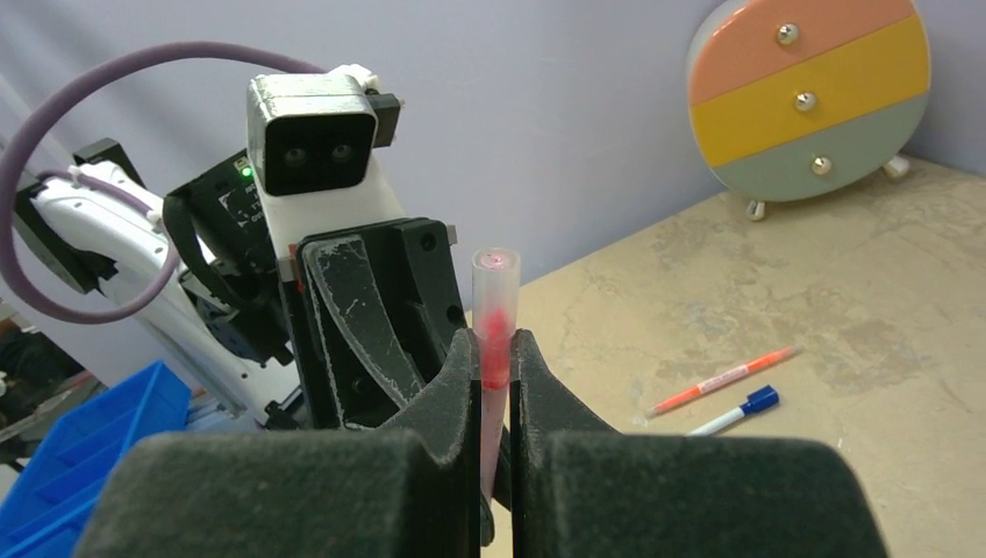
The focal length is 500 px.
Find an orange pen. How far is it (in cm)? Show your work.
Position in the image: (762, 363)
Edges: (647, 412), (799, 346)
Size in pixels = √((799 - 647)² + (412 - 346)²) = 166 px
True size ≈ 15.3 cm
Depth = focal length × true size / size in pixels = 500 × 15.3 / 166 = 46.1 cm
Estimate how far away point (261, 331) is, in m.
0.310
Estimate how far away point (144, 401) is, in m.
0.775
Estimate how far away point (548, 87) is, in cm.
69.5
